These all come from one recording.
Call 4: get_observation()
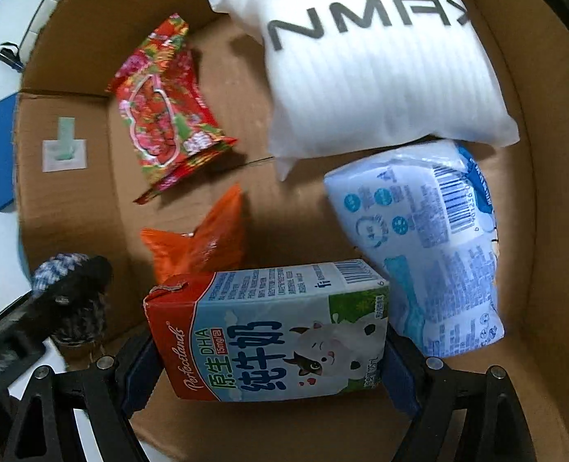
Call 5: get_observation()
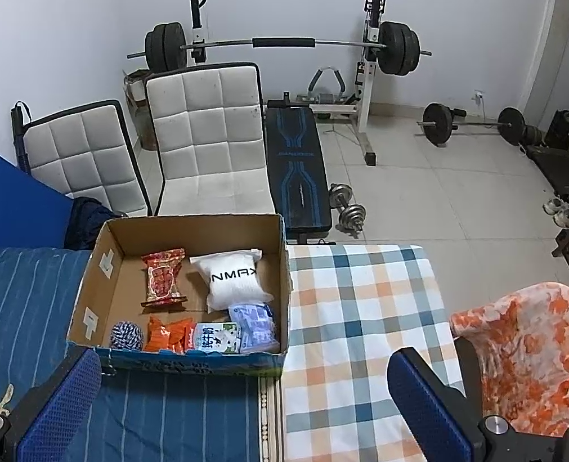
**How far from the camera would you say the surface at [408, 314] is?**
610 millimeters.

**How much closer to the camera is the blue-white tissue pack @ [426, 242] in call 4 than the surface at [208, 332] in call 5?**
454 millimeters.

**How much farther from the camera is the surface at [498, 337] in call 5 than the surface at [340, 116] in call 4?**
592 millimeters.

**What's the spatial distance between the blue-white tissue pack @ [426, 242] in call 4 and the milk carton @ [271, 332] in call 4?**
63 millimeters.

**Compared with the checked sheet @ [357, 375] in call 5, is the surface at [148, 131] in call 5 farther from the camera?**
Yes.

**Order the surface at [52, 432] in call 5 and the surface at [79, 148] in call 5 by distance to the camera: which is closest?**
The surface at [52, 432] in call 5.

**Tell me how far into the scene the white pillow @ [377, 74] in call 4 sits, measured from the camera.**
64 millimeters.

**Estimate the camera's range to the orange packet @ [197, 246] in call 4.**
130 millimeters.

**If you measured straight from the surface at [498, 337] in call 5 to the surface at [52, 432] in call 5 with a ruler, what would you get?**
845 millimeters.

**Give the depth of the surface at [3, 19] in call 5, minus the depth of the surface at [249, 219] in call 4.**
560 millimeters.

